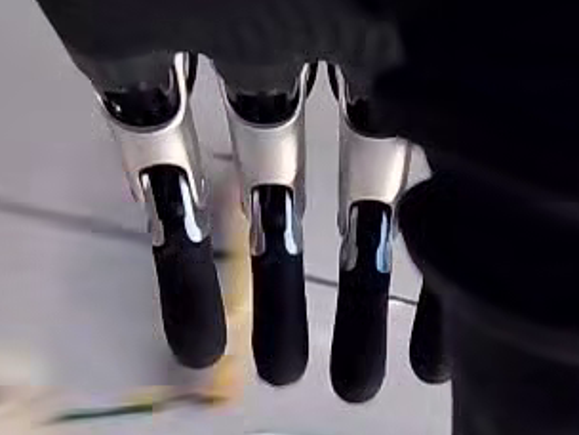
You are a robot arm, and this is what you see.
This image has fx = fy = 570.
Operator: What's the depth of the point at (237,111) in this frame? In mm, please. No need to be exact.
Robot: 132
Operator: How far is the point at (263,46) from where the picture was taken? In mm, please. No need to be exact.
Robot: 88
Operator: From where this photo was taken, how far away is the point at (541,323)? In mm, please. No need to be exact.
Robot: 61
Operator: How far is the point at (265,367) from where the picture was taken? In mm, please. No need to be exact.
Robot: 153
